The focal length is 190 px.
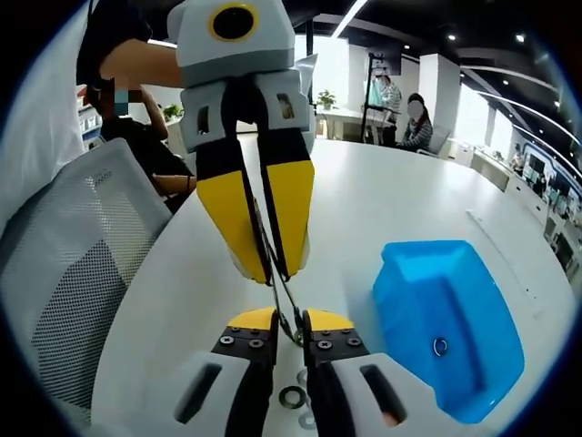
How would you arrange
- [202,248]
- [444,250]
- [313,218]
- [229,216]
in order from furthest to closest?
[313,218] → [202,248] → [444,250] → [229,216]

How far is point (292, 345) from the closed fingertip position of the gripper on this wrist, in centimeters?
3.3

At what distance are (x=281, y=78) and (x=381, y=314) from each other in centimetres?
19.6

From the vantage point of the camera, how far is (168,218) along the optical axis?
0.836 ft

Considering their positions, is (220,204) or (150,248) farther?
(150,248)

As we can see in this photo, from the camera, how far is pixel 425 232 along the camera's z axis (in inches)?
9.34

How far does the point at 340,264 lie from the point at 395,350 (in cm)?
10.6

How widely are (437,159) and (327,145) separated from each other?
520 millimetres

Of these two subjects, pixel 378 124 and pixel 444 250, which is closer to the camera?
pixel 444 250

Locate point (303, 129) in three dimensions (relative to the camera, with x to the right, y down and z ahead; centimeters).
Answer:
(0.6, -4.7, 9.0)

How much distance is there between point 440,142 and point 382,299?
2204mm

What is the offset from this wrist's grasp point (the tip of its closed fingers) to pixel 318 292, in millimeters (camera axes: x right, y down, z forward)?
(20, 2, 41)

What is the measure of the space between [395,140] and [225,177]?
8.956 ft

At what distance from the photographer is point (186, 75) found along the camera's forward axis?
3.25 inches

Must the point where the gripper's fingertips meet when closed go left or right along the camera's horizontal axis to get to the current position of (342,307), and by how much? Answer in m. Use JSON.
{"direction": "right", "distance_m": 0.040}

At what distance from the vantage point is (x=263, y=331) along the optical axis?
0.078 m

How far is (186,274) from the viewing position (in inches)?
6.87

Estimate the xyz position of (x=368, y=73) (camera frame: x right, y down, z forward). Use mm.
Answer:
(720, -1403, 1296)

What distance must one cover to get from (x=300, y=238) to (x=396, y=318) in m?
0.104

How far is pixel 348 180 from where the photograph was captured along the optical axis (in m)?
0.362

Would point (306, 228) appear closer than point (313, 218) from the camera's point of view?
Yes

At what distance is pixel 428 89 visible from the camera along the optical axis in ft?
8.019

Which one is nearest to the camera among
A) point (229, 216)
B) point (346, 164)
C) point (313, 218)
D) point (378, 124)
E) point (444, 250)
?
point (229, 216)

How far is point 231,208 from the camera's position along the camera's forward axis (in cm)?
7.2

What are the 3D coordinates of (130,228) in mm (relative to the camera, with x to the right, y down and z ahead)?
(-216, 8, 190)

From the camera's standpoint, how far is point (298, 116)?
0.091 metres

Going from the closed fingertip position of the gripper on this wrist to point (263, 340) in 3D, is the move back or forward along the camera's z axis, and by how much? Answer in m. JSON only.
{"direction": "back", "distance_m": 0.054}
